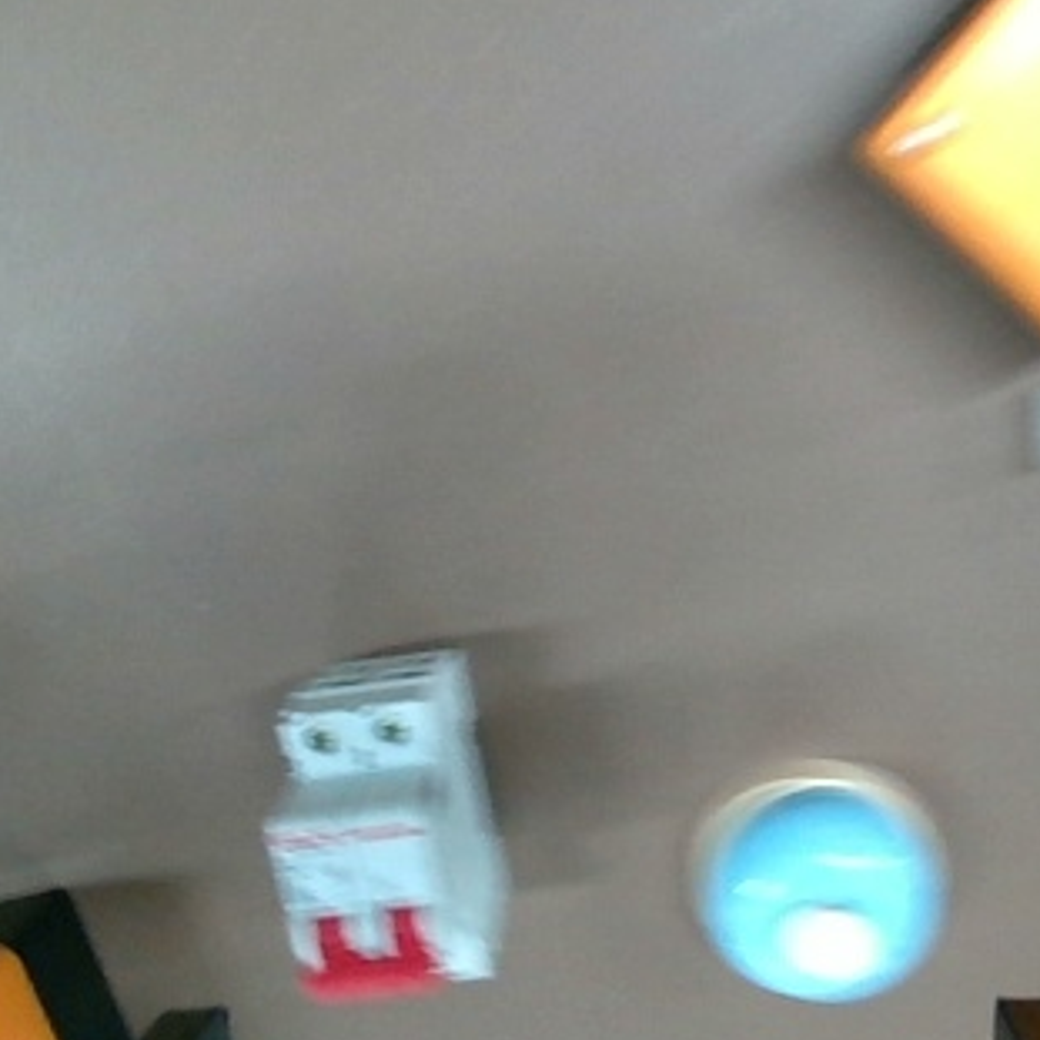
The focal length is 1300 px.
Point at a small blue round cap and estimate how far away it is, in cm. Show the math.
Location: (817, 881)
Opposite edges: (773, 776), (871, 996)
Span in the image = √((871 − 773)² + (996 − 776)²) = 241 px
Actual span ≈ 6.3 cm
Distance = focal length × actual span ÷ span in the image = 1300 × 6.3 ÷ 241 = 34.0 cm
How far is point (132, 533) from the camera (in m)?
0.34
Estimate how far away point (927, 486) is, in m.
0.34
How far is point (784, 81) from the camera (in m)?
0.31
